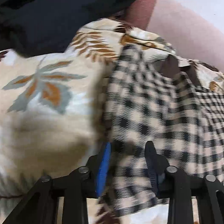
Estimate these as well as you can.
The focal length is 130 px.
Would the point at (x=171, y=38) be farther from the viewpoint than the leaf-print blanket at pixel (x=34, y=96)?
a) Yes b) No
a
Would the point at (x=161, y=210) be farther from the viewpoint than the point at (x=48, y=17)?
a) Yes b) No
b
Would the point at (x=159, y=12) be farther from the viewpoint than the point at (x=93, y=34)?
a) No b) Yes
b
Would the point at (x=36, y=68) be farther from the viewpoint than the point at (x=64, y=53)?
a) No b) Yes
a
